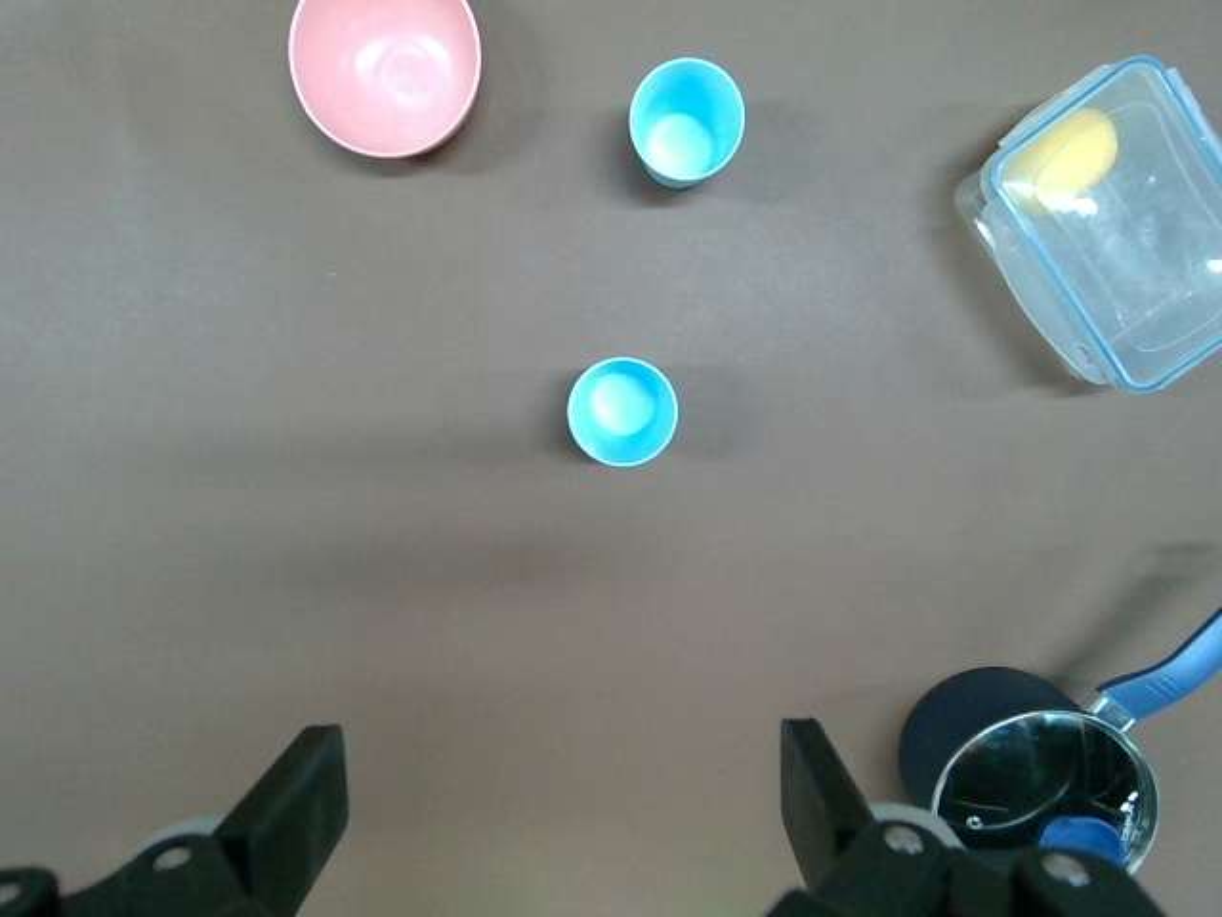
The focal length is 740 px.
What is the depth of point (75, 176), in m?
0.574
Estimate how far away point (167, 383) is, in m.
0.601
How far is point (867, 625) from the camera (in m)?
0.624
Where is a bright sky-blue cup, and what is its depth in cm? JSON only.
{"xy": [690, 113], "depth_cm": 54.2}
